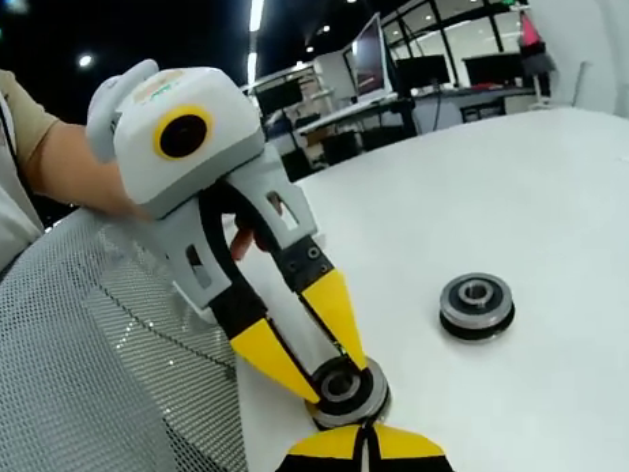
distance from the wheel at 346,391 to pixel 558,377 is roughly 4 in
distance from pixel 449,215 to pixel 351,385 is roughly 8 in
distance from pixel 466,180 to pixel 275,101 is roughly 138 in
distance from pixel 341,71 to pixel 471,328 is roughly 195 in
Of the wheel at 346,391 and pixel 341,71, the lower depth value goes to the wheel at 346,391.
